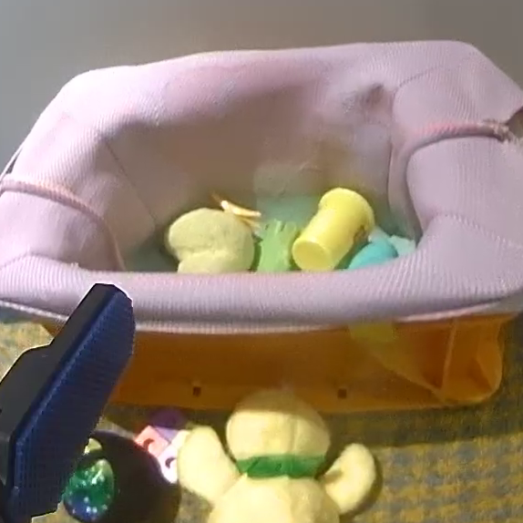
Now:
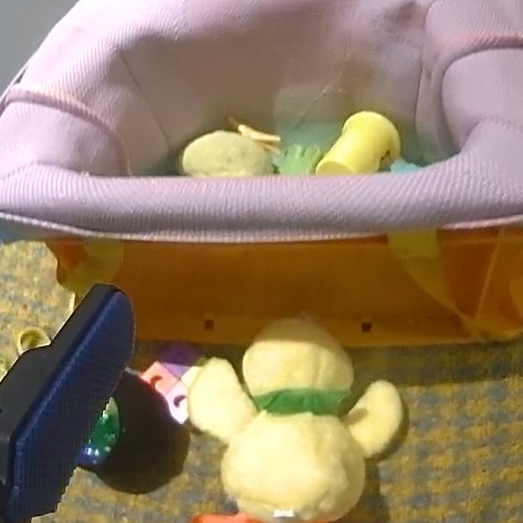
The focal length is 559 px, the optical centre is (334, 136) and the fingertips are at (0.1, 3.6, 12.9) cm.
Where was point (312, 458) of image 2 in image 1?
[288, 518]
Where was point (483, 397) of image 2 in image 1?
[453, 457]
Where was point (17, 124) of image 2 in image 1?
[11, 214]
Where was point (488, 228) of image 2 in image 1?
[441, 319]
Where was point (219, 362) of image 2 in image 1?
[204, 428]
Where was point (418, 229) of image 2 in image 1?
[375, 322]
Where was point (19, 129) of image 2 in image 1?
[13, 220]
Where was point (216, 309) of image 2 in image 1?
[202, 378]
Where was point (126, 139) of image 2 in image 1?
[113, 225]
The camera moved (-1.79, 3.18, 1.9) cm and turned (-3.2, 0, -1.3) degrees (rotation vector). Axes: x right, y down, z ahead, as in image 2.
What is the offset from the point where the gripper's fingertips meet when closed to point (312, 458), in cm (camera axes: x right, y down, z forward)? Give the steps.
Same point in image 1: (288, 518)
Lens distortion: too large to triangulate
Estimated depth ≈ 22.6 cm
Right of the camera ≈ -1.0 cm
Down from the camera ≈ 14.7 cm
From the fingertips = (right, down, depth) − fingertips = (-1.0, 14.7, 22.6) − (0.1, 3.6, 12.9) = (-1.1, 11.1, 9.7) cm
Would the fingertips close on that exact spot? no
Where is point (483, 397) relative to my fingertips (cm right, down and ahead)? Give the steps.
Same point in image 1: (453, 457)
Lens distortion: significant, but it mostly cancels in the depth
Corrected for the turn = (453, 457) rotated by (3.2, 0, 1.3) degrees = (443, 419)
Shift in x = 443 − 483 = -40 px
Pixels from centre = 443 − 334 = 109 px
Depth = (focal length × move right − pixels from centre × move ahead) ÷ shift = (559 × (-1.79) − 109 × 1.9) ÷ (-40) = (-1000.61 − 207.1) ÷ (-40) = -1207.71 ÷ (-40) = 30.2 cm
Right of the camera ≈ 8.9 cm
Down from the camera ≈ 15.7 cm
From the fingertips = (right, down, depth) − fingertips = (8.9, 15.7, 30.2) − (0.1, 3.6, 12.9) = (8.8, 12.1, 17.3) cm
Would the fingertips close on that exact spot? no
